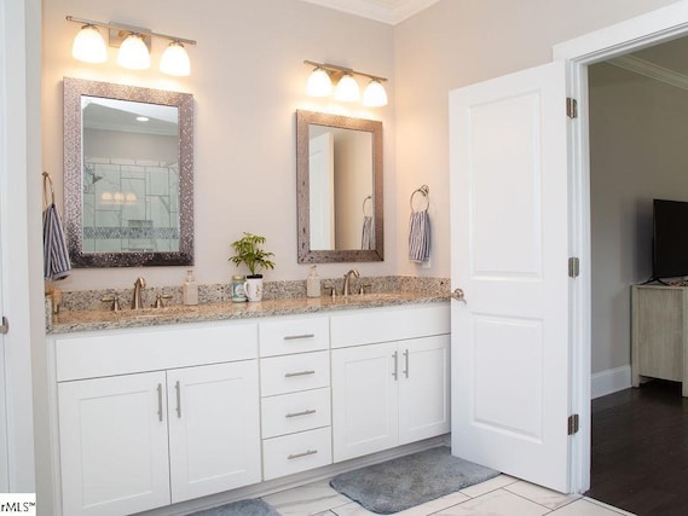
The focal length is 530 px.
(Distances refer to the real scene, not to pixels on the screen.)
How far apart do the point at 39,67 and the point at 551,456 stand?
2747 mm

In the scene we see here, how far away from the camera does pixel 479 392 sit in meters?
2.84

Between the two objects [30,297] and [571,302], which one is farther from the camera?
[571,302]

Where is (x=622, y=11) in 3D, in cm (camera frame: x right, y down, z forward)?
(121, -107, 231)

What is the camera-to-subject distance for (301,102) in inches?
127

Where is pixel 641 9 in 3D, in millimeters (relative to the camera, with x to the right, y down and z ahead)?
(1259, -1054, 2238)

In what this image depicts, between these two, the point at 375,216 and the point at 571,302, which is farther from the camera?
the point at 375,216

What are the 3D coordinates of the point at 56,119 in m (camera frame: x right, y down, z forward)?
(-1.34, -0.65, 2.52)

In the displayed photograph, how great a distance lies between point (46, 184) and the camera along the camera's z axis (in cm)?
248

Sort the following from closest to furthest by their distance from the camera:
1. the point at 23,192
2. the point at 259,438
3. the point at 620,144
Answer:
the point at 23,192
the point at 259,438
the point at 620,144

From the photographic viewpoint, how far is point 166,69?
8.90 feet

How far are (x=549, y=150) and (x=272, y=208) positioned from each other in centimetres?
153

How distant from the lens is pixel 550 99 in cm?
249

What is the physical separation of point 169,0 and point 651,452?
3.60 meters

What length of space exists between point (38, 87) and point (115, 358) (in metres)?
1.07

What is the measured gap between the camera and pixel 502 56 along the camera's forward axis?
2.89 meters

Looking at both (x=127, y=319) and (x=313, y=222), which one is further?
(x=313, y=222)

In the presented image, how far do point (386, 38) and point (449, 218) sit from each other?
133cm

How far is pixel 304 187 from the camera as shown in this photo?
3.20 meters

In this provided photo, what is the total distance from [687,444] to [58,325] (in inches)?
133

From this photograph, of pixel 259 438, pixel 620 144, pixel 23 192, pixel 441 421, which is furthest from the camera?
pixel 620 144

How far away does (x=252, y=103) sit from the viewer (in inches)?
120

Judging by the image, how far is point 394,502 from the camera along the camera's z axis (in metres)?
2.43
